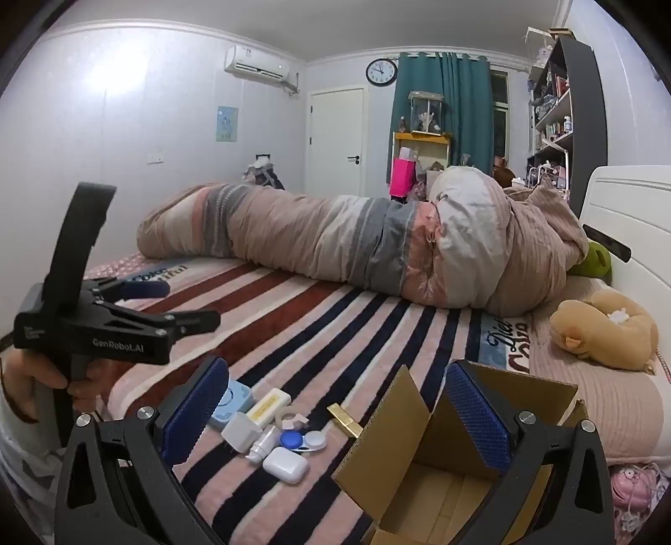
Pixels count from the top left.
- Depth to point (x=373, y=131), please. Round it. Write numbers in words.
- One hundred ten inches
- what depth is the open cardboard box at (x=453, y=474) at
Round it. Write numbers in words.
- Ten inches
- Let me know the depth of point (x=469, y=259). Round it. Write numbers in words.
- Twenty-one inches
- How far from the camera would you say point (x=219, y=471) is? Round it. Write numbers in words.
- Ten inches
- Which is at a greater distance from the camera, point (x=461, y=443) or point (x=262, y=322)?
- Point (x=262, y=322)
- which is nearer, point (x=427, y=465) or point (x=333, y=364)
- Point (x=427, y=465)
